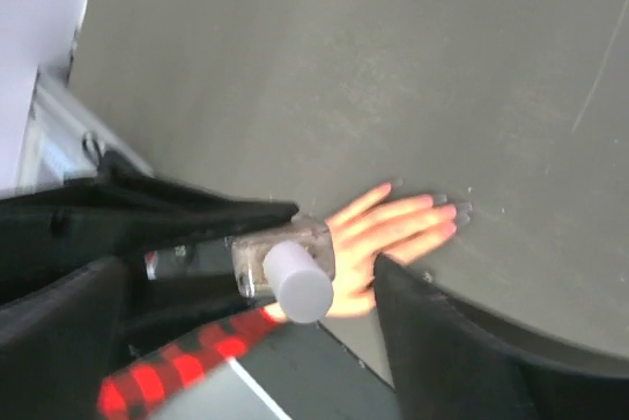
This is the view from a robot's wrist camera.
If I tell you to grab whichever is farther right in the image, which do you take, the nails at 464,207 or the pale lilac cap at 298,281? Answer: the nails
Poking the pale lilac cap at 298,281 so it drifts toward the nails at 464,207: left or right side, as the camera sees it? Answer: left
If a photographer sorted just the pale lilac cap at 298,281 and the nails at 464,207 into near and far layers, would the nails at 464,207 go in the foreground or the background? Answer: the background
